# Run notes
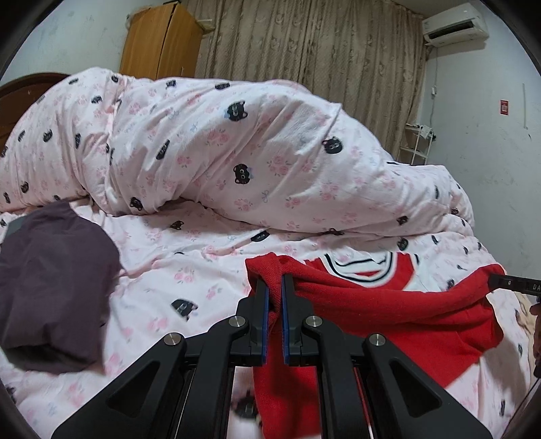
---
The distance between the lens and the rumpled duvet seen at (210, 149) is 0.257 m.
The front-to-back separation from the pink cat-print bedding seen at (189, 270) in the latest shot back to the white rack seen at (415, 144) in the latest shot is 1.305 m.
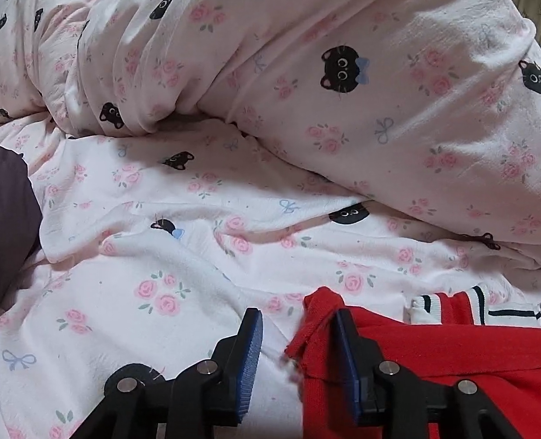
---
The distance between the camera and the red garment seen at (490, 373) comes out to 0.086 m.
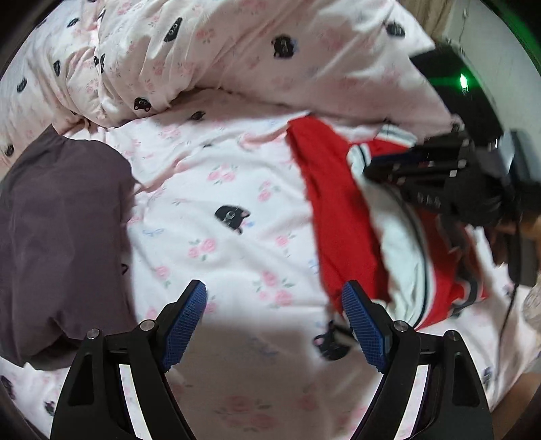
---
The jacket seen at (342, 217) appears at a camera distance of 0.159 m.
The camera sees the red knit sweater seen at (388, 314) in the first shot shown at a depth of 0.118 m.
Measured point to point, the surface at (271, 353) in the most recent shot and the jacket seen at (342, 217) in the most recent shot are 0.113 m apart.
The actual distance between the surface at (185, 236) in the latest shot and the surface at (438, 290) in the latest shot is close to 0.207 m.
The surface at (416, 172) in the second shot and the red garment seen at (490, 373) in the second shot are 0.133 m apart.
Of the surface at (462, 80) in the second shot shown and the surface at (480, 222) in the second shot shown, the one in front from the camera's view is the surface at (462, 80) in the second shot shown.
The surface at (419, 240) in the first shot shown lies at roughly 0.367 m from the camera.
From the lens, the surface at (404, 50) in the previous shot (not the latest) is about 0.119 m away.
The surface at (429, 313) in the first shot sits 0.128 m from the camera.
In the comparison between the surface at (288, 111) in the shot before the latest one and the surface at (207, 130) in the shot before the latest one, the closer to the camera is the surface at (288, 111) in the shot before the latest one.
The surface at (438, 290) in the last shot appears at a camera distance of 0.124 m.
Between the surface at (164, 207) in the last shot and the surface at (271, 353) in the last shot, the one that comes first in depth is the surface at (271, 353) in the last shot.
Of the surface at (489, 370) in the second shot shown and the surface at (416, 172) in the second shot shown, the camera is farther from the surface at (416, 172) in the second shot shown.
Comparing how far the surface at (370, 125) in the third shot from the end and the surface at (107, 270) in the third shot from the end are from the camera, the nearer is the surface at (107, 270) in the third shot from the end.
